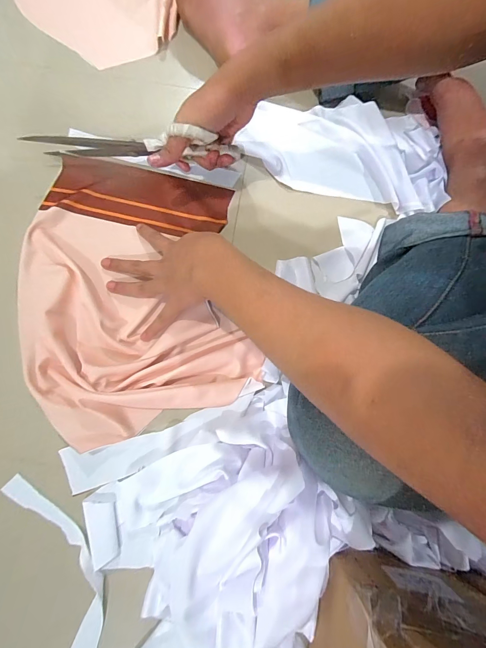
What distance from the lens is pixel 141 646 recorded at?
1.193ft

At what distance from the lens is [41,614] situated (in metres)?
0.537

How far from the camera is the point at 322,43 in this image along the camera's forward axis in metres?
0.309

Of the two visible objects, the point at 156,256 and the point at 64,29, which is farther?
the point at 64,29

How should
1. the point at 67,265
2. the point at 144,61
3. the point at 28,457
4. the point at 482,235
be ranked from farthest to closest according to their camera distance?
the point at 144,61 > the point at 67,265 > the point at 28,457 > the point at 482,235

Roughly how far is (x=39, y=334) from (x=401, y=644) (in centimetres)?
47.6

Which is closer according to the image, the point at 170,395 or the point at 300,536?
the point at 300,536

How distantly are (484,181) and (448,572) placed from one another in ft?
1.565

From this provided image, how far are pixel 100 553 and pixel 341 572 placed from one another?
27.7 centimetres

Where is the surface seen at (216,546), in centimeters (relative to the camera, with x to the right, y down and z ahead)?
(-2.7, 23.0, 32.6)

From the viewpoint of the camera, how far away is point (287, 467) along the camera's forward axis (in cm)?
33.9

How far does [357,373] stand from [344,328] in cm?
3.6

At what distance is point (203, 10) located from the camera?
497 millimetres

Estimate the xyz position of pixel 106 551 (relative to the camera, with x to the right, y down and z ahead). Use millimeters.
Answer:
(-164, 273, 378)

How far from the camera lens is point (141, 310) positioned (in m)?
0.434

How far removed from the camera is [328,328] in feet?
0.765

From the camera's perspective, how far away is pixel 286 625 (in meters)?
0.308

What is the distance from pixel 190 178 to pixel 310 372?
1.269 ft

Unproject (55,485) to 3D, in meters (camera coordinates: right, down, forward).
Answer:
(-0.239, 0.206, 0.401)

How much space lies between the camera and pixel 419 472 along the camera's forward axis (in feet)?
0.614

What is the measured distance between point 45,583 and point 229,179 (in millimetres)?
795

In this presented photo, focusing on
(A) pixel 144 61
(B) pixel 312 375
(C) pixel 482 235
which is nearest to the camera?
(B) pixel 312 375

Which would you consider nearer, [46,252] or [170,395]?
[170,395]
